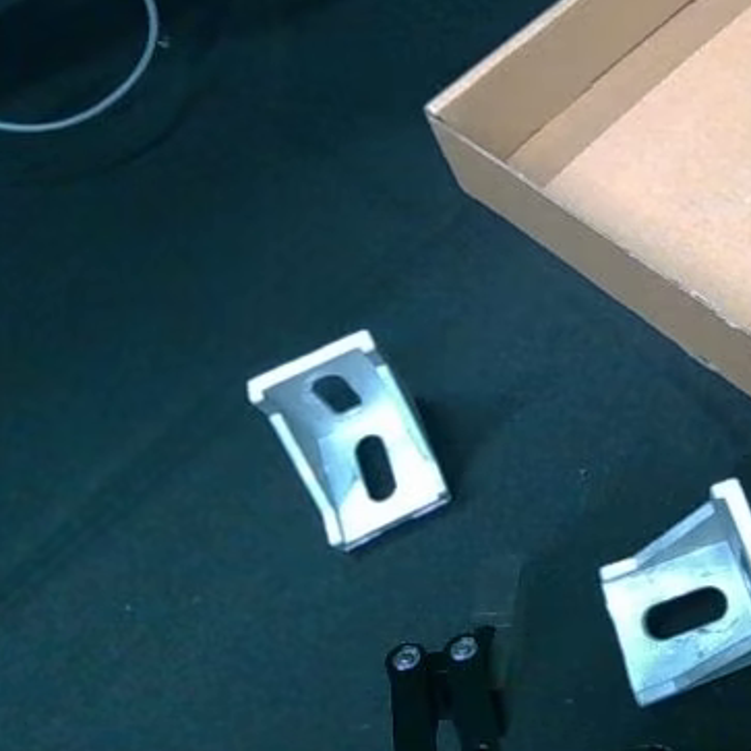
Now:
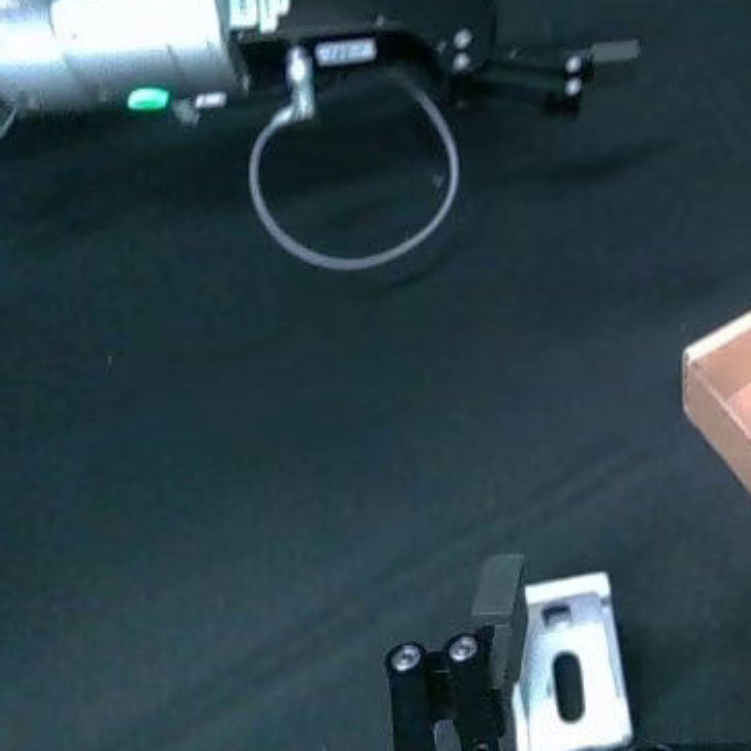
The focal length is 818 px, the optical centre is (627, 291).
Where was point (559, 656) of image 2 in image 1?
[361, 443]
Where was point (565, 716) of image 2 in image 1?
[376, 496]
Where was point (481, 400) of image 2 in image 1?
[244, 237]
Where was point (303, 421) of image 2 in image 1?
[53, 310]
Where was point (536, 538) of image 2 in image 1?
hidden
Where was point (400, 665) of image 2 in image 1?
on the gripper
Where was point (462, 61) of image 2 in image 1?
out of view
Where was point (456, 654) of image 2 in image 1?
on the gripper
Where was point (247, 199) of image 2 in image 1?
out of view
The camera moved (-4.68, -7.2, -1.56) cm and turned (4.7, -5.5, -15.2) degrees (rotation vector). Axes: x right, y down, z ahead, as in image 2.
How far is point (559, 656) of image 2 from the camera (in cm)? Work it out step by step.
Same point in image 1: (361, 443)
Lens distortion: small
Without the rotation = (361, 443) rotated by (-4.7, 5.5, 15.2) degrees = (403, 443)
Parallax in y = 443 - 656 = -213 px
Pixels from centre = 443 - 291 = 152 px
Depth = (focal length * move down - pixels from centre * move ahead) / parallax = (818 * (-7.2) - 152 * (-1.56)) / (-213) = (-5889.6 - (-237.12)) / (-213) = -5652.48 / (-213) = 26.5 cm
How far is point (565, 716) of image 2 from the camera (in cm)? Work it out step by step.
Same point in image 1: (376, 496)
Lens distortion: small
Without the rotation = (376, 496) rotated by (-4.7, 5.5, 15.2) degrees = (402, 498)
Parallax in y = 498 - 716 = -218 px
Pixels from centre = 498 - 291 = 207 px
Depth = (focal length * move down - pixels from centre * move ahead) / parallax = (818 * (-7.2) - 207 * (-1.56)) / (-218) = (-5889.6 - (-322.92)) / (-218) = -5566.68 / (-218) = 25.5 cm
